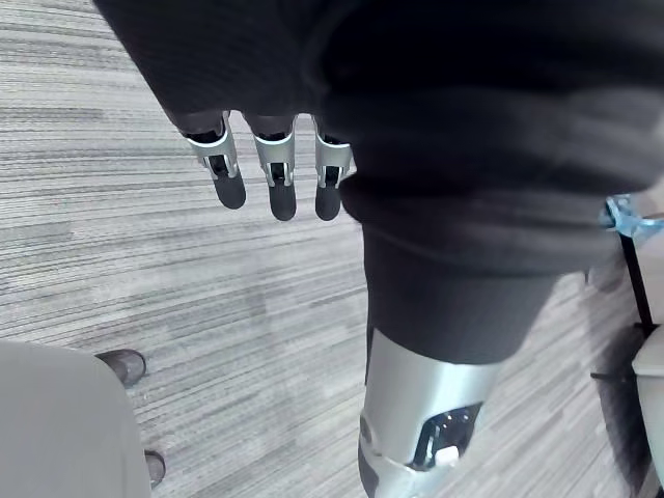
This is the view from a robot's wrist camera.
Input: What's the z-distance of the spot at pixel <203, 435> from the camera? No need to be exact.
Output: It's roughly 0.55m from the lens.
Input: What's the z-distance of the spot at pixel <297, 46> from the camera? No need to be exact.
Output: It's roughly 0.06m from the lens.
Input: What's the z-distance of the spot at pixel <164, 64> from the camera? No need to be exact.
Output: It's roughly 0.07m from the lens.
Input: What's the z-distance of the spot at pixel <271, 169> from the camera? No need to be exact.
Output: It's roughly 0.16m from the lens.
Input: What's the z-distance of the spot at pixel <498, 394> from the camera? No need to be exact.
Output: It's roughly 1.00m from the lens.
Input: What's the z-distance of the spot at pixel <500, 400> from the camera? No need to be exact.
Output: It's roughly 1.00m from the lens.
